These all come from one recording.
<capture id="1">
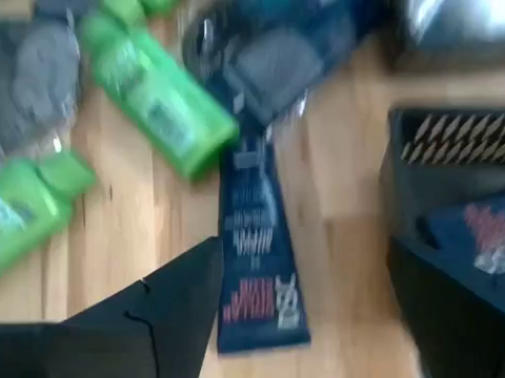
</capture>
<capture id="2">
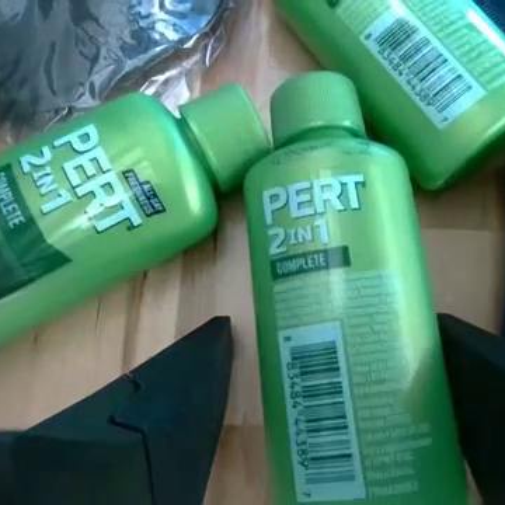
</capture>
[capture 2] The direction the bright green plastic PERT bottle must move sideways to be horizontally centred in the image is left.
